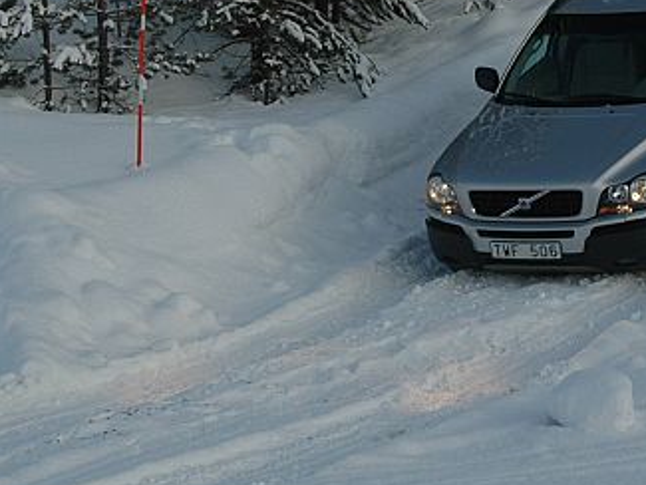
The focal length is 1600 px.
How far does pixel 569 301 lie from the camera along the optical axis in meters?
9.55

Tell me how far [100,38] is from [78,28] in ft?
0.93

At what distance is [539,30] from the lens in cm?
1135

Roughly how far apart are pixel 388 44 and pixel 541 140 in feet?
25.4

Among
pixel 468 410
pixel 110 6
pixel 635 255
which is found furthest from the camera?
pixel 110 6

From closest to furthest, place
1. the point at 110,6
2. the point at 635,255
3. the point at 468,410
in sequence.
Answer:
the point at 468,410
the point at 635,255
the point at 110,6

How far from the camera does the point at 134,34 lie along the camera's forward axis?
16050mm

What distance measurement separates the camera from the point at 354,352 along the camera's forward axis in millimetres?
9111

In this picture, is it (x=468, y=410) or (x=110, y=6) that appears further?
(x=110, y=6)

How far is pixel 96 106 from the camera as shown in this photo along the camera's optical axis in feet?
50.6

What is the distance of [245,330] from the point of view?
9761 mm

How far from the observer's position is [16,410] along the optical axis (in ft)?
28.8

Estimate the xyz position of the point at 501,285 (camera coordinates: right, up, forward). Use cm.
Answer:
(112, -27, 1006)

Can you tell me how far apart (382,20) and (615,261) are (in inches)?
351

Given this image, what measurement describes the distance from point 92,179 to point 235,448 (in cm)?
477

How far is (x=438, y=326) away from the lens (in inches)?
368

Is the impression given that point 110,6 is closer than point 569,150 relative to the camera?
No

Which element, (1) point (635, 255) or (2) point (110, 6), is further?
(2) point (110, 6)

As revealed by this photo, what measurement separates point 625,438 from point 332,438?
4.75 ft

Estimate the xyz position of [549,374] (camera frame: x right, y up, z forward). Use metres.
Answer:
(1.18, -0.69, 8.32)

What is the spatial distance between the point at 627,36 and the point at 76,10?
598 centimetres

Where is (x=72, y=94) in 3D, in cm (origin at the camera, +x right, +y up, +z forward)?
(-236, 141, 1553)

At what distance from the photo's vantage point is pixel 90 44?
15.5 m
